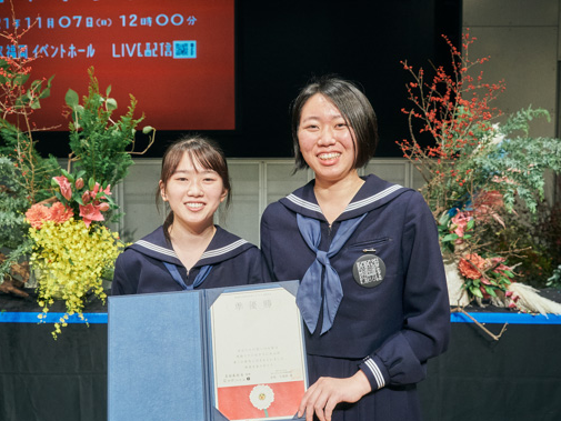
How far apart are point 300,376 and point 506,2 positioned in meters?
5.31

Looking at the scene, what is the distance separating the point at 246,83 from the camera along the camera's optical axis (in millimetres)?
5516

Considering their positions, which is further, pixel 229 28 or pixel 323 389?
pixel 229 28

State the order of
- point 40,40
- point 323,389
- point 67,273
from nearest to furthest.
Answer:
point 323,389, point 67,273, point 40,40

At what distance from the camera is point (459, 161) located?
9.86ft

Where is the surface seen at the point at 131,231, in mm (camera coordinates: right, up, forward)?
(-1398, -199, 5802)

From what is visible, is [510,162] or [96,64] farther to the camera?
[96,64]

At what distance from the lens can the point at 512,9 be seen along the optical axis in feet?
19.4

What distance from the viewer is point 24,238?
9.77 ft

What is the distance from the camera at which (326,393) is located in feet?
5.05

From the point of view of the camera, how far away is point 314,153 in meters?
1.64

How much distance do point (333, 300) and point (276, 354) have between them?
0.20m

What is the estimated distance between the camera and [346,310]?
1612 millimetres

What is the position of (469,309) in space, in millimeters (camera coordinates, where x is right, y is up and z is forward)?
(900, -473, 3062)

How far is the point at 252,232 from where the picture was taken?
596 cm

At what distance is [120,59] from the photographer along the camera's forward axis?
211 inches

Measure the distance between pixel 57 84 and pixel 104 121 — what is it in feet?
8.41

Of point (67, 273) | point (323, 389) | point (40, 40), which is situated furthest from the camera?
point (40, 40)

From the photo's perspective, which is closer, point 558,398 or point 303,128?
point 303,128

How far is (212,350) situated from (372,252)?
0.48m

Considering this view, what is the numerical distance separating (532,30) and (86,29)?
4.07 meters

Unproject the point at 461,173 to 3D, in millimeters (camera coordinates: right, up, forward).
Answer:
(839, 170, 2968)

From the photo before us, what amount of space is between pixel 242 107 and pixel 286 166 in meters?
0.72
